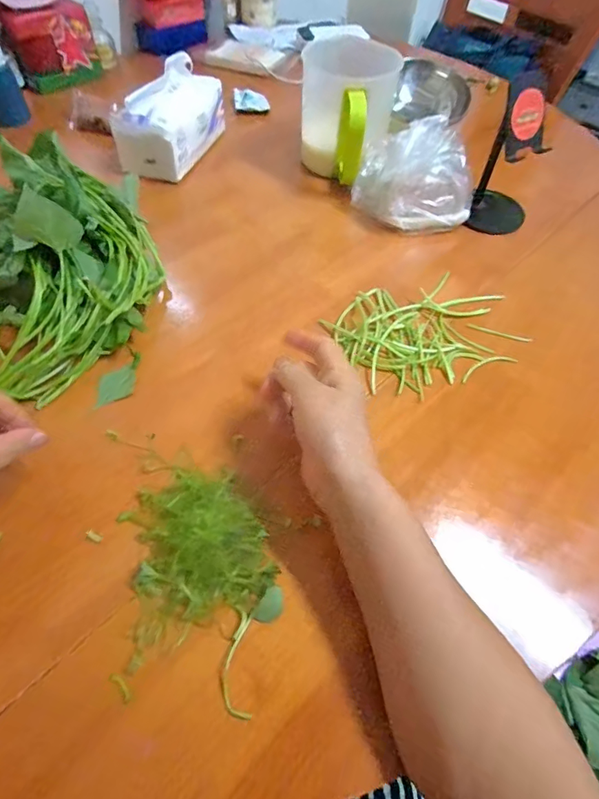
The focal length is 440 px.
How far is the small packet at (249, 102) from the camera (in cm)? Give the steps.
Endpoints: (233, 102), (268, 102)
Actual size ≈ 6.3 cm
Apparent size = 268 − 233 = 35 px
Depth = focal length × actual size ÷ apparent size = 440 × 6.3 ÷ 35 = 79.2 cm
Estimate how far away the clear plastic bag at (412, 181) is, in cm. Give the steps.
Endpoints: (352, 188), (473, 188)
Actual size ≈ 15.2 cm
Apparent size = 473 − 352 = 121 px
Depth = focal length × actual size ÷ apparent size = 440 × 15.2 ÷ 121 = 55.3 cm
